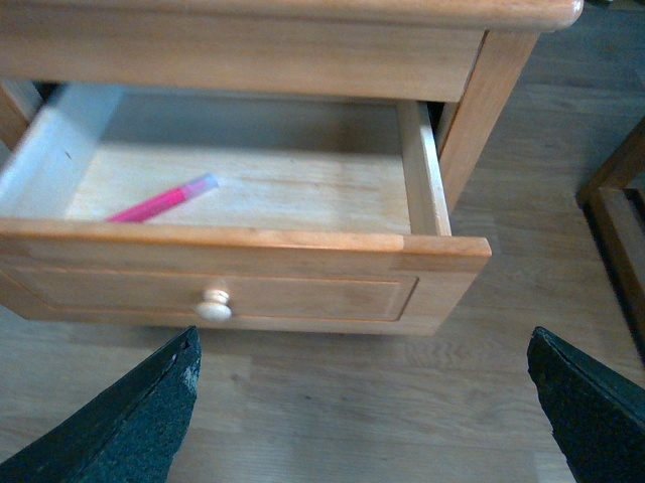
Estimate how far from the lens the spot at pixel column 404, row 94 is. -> 31.8 centimeters from the camera.
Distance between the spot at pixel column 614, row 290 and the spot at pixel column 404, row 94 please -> That's roughly 61.7 centimeters.
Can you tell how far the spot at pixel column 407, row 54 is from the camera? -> 28.9 centimeters.
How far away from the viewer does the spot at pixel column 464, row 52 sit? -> Approximately 28.7 centimeters.
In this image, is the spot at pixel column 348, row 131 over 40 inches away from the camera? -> Nope.
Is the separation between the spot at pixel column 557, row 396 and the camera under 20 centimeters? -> Yep.
